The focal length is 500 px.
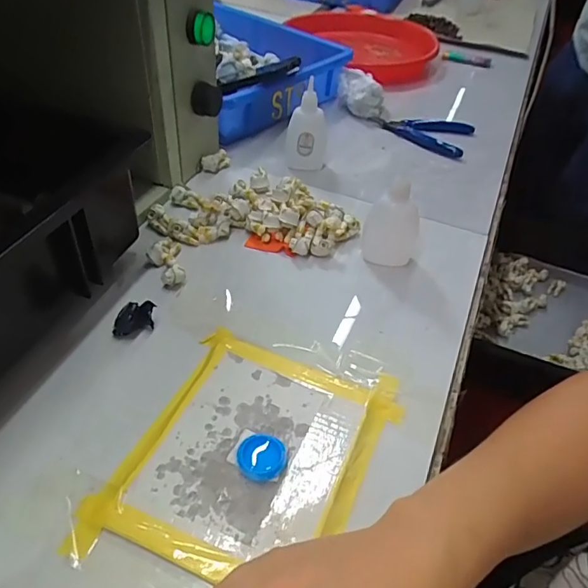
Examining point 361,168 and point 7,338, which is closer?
point 7,338

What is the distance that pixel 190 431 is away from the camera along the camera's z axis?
31.5 cm

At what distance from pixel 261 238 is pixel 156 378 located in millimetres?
169

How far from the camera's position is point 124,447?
30.8 cm

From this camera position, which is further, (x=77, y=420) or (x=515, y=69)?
(x=515, y=69)

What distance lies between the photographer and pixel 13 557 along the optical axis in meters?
0.261

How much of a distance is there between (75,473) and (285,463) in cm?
12.4

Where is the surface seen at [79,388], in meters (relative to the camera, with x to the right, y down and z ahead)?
(-0.145, 0.064, 0.338)

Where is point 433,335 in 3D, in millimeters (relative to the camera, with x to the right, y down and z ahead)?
(111, 34, 398)

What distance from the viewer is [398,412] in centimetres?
33.7

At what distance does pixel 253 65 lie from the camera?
28.83 inches

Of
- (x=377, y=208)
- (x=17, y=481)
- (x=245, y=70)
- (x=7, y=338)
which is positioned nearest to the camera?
(x=17, y=481)

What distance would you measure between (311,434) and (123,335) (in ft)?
0.518

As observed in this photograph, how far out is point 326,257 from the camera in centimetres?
45.0

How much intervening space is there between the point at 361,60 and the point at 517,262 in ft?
1.460

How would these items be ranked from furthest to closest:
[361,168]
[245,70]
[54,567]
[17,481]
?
[245,70], [361,168], [17,481], [54,567]

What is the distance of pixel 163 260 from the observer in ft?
1.378

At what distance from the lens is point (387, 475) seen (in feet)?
0.992

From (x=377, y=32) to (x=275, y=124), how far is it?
0.399 meters

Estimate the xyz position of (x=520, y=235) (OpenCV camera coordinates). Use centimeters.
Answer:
(37.6, -9.7, 82.6)

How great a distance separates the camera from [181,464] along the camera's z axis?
30.0 centimetres

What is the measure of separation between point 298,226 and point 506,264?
491mm
